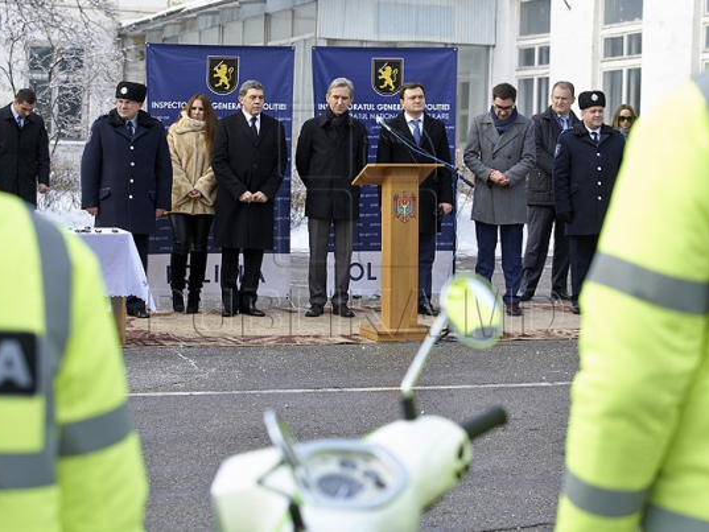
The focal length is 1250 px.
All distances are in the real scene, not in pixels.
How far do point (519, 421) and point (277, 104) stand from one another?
6.70 meters

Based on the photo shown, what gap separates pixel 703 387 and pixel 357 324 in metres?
9.94

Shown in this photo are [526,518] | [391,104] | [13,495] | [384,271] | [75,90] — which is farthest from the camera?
[75,90]

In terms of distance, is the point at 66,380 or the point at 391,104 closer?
the point at 66,380

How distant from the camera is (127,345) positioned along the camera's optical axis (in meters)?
10.6

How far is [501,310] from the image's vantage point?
7.25 feet

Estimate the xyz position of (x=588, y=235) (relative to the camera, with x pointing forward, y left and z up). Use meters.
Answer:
(12.61, -2.36, 0.31)

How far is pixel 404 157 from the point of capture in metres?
12.1

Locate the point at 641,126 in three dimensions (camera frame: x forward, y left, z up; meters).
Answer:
(2.20, -0.50, 0.25)

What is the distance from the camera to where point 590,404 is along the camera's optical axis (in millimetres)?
2115

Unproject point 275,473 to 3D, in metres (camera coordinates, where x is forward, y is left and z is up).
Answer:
(1.86, 0.12, -0.31)

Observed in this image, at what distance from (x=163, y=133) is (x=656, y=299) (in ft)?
34.4

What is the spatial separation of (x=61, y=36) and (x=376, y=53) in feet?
48.2

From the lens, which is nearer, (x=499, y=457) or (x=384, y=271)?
(x=499, y=457)

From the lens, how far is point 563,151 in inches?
497

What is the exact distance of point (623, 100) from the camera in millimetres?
23992

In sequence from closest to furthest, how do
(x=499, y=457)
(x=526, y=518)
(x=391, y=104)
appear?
(x=526, y=518)
(x=499, y=457)
(x=391, y=104)

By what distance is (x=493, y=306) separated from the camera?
2.12m

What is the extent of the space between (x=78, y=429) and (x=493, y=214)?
10.9 m

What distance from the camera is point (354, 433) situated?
23.9ft

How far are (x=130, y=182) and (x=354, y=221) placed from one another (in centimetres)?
227

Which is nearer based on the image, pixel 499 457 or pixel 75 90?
pixel 499 457

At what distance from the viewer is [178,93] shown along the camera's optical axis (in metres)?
13.3
